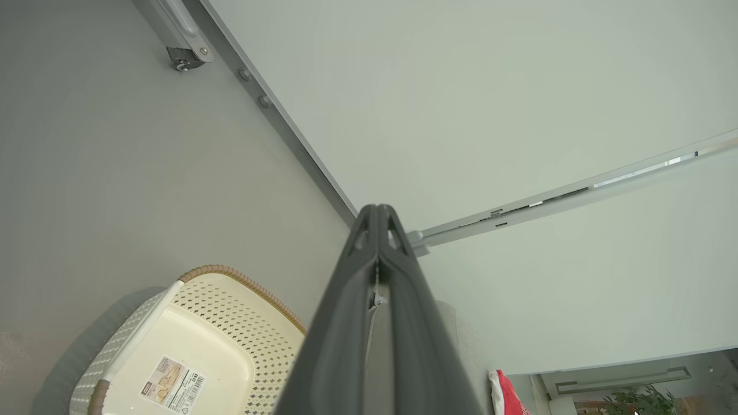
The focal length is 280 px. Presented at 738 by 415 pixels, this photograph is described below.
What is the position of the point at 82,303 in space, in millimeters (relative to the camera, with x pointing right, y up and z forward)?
(-409, -120, 380)

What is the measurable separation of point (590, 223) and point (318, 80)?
0.908 m

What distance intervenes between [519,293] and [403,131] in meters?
0.772

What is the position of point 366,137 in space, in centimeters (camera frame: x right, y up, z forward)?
(-0.9, 23.5, 80.5)

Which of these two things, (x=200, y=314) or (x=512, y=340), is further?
(x=512, y=340)

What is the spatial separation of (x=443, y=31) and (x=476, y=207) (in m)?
0.496

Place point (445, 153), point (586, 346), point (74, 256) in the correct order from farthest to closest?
point (586, 346)
point (445, 153)
point (74, 256)

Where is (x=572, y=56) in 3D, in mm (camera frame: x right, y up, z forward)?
(457, 367, 614)

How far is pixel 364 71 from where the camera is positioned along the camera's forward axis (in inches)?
27.73

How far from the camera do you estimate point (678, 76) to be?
593mm

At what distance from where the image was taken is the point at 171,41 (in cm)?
59.2

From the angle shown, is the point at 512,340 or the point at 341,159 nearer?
the point at 341,159

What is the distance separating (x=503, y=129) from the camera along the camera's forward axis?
2.419ft

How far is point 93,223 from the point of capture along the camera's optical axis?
0.421 metres

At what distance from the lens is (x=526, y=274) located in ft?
3.321

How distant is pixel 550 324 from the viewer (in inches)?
45.23

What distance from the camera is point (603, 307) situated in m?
1.048

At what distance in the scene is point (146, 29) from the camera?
1.933ft

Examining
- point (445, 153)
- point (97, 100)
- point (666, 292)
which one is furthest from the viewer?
point (666, 292)

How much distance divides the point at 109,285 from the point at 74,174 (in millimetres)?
183

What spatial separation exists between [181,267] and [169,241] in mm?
53

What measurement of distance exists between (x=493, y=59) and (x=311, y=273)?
723mm

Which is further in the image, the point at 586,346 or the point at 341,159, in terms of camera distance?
the point at 586,346
